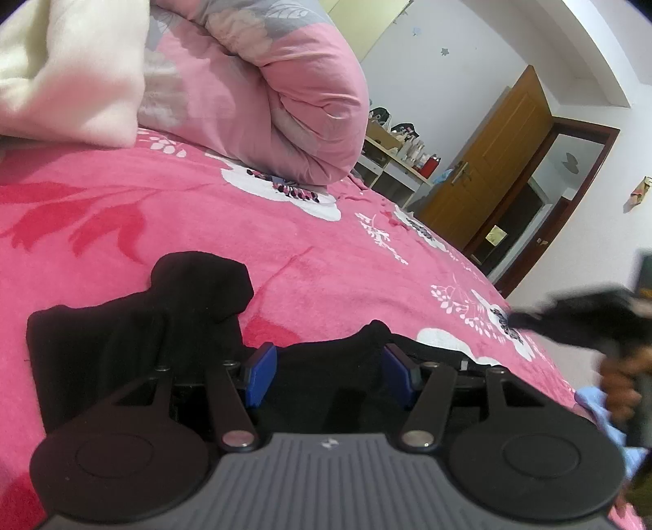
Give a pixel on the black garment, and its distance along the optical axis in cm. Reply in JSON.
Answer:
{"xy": [135, 326], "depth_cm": 11.4}

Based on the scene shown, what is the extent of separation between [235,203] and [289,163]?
0.180 m

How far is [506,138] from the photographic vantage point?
1.854m

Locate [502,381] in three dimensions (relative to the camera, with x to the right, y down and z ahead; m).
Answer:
(0.055, 0.032, 0.081)

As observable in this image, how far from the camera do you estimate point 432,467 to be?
0.049 m

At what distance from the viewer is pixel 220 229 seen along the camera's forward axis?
0.789 ft

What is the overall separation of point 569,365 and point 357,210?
59.10 inches

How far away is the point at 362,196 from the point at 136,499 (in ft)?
2.469

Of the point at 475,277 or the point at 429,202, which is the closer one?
the point at 475,277

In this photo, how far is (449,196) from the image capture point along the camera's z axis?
205.7 centimetres

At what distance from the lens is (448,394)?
0.253 feet

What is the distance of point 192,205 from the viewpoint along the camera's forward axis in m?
0.244

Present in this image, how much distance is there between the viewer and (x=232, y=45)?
0.310 m

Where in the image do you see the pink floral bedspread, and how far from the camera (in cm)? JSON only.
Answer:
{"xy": [326, 253], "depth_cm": 32.1}

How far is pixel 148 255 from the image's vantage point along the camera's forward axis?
0.167 m

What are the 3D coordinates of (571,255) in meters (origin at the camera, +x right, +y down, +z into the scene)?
(1.551, -0.153, 1.469)

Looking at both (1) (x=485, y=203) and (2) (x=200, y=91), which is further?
(1) (x=485, y=203)

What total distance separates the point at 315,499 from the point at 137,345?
106 mm

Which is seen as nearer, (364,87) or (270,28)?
(270,28)
